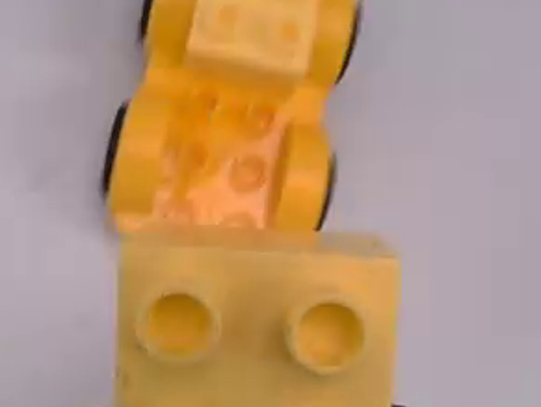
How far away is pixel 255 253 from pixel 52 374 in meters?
0.137

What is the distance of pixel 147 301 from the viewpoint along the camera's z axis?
0.255 feet

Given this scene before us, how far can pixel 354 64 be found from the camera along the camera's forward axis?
0.750ft

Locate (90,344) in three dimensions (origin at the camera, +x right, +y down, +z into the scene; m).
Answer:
(-0.050, 0.039, 0.198)

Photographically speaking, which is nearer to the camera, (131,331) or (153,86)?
(131,331)

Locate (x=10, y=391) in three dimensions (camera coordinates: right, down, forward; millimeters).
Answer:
(-70, 50, 192)

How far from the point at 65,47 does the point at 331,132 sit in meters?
0.084

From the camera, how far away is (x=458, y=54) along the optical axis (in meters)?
0.236

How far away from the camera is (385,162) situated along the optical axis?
22.4cm

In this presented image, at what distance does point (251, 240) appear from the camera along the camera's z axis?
0.273 feet

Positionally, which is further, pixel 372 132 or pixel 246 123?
pixel 372 132

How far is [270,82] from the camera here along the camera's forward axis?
19.0 cm

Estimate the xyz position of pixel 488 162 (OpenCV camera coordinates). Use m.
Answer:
(0.068, -0.013, 0.231)

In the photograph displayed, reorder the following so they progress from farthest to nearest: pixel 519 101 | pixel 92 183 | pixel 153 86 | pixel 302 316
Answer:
pixel 519 101, pixel 92 183, pixel 153 86, pixel 302 316

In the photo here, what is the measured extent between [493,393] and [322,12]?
12.2 cm

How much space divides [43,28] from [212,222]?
8.1 centimetres

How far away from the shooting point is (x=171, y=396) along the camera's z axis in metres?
0.080

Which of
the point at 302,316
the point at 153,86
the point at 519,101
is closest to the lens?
the point at 302,316

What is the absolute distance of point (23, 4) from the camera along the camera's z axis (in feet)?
0.695

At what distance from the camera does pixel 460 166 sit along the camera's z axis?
0.229 metres

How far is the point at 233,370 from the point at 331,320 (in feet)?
0.040

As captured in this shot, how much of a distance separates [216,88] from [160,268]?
12.0cm

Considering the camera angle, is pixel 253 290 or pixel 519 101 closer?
pixel 253 290
